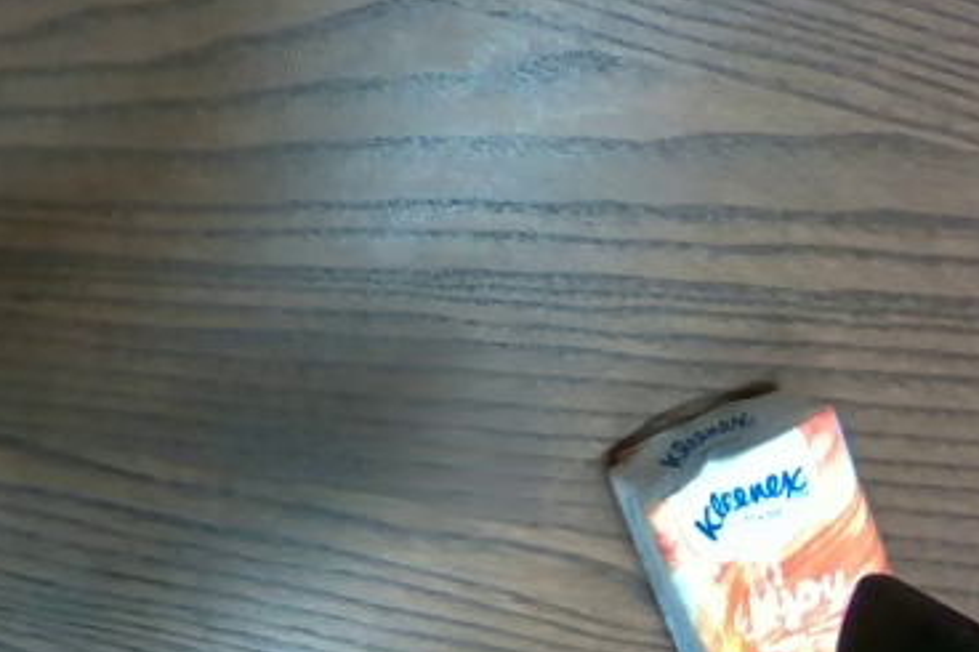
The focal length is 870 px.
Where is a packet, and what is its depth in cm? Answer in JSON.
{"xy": [730, 472], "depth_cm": 20.5}
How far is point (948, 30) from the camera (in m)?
0.212
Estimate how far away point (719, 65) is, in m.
0.208
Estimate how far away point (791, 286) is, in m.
0.220
